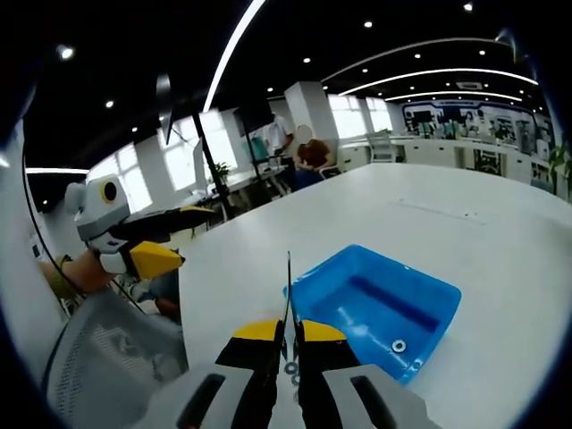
Tell me which of the point at (410, 182) and the point at (302, 85) sits nearer to the lens.
Answer: the point at (410, 182)
I'd like the distance from the camera to the point at (409, 144). I need it in meters.
Answer: ~2.02 metres
What's the depth to the point at (371, 206) (meters)?
Answer: ~0.48 metres
How much distance separates the camera from the point at (287, 90) (meters)?
Answer: ~3.38 metres
Find the distance between the point at (172, 152) and the camera. I need it in meters.
Answer: ~3.30 metres
What's the depth of the point at (335, 133) in this frame (meters)?
Answer: ~3.77 metres
Any idea how far the point at (335, 133) is from the point at (410, 182) (meters)?
Answer: ~3.80 metres
Quick check: how far is the point at (287, 90) from the point at (172, 152) (meters)?
Answer: ~2.86 metres
